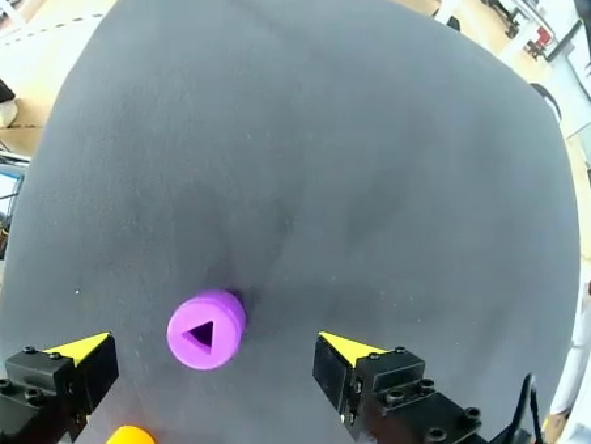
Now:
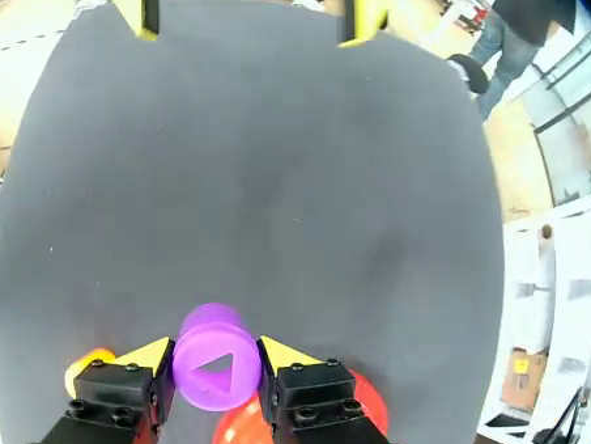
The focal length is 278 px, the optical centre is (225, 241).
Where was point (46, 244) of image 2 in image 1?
[68, 281]
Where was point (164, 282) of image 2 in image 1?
[229, 366]
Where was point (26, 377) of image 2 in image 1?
hidden
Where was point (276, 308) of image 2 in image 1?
hidden
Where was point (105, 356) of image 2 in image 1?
[137, 437]
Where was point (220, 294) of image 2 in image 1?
[302, 389]
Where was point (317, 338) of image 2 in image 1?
hidden
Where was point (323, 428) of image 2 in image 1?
on the gripper
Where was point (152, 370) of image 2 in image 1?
on the gripper
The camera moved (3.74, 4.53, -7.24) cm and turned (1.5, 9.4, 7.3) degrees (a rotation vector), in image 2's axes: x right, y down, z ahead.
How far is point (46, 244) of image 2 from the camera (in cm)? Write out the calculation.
Match in image 1: (68, 281)
Lens distortion: too large to triangulate
Depth by eye ≈ 22.4 cm
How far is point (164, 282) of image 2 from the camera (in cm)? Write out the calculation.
Match in image 1: (229, 366)
Lens distortion: too large to triangulate
Depth by eye ≈ 22.2 cm
